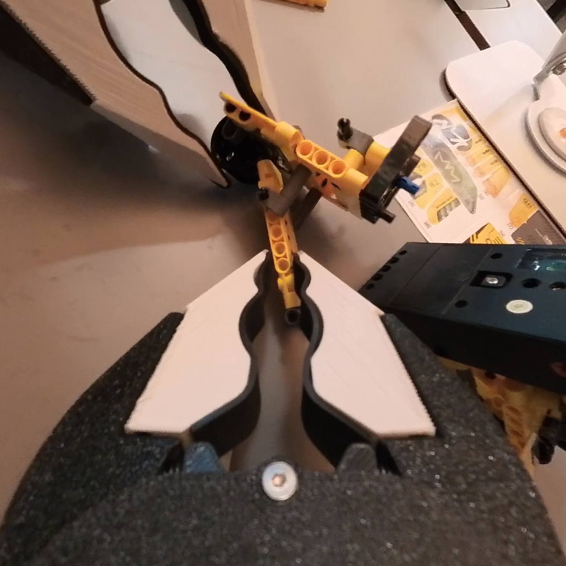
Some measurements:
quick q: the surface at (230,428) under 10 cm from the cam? yes
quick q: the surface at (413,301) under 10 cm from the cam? no
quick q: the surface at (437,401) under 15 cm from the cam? yes
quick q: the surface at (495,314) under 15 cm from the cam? yes
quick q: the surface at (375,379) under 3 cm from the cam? no
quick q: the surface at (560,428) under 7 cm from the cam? no
